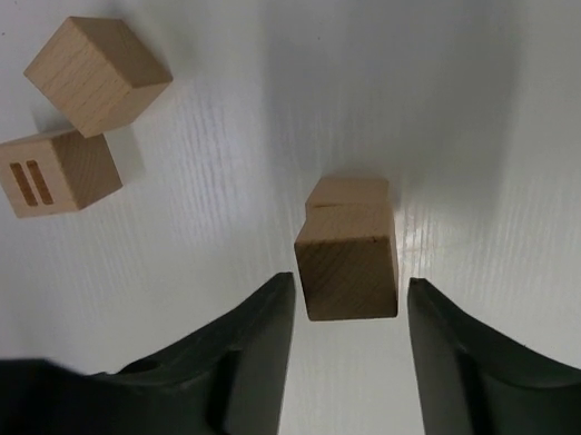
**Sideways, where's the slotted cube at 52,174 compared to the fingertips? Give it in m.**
left 0.114 meters

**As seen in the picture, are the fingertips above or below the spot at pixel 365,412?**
above

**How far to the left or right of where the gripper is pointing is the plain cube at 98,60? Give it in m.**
left 0.084 meters

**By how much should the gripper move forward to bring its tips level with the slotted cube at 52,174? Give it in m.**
0.045 meters

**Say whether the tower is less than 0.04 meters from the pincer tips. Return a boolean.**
true

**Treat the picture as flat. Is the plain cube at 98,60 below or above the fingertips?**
above

